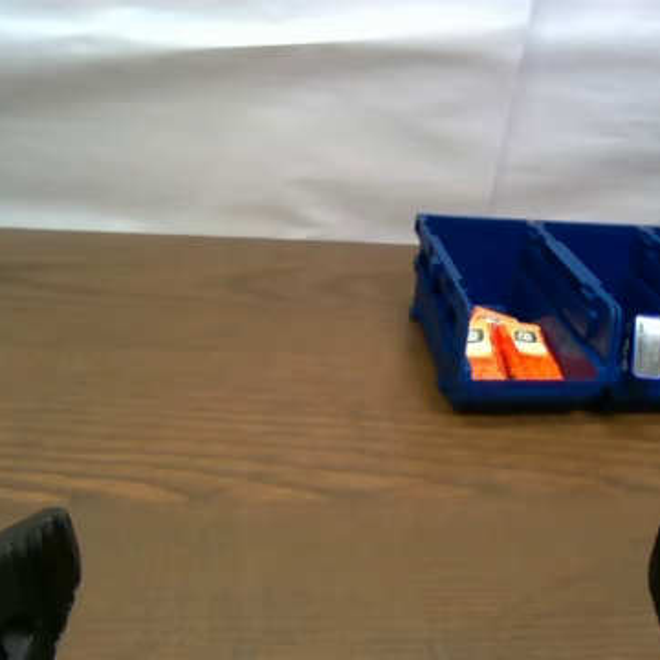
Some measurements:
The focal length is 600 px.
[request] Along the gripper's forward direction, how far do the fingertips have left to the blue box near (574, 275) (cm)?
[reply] approximately 31.6 centimetres
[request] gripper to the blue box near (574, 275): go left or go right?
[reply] right
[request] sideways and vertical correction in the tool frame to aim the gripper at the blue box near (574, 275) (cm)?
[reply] right: 13.1 centimetres and down: 7.2 centimetres
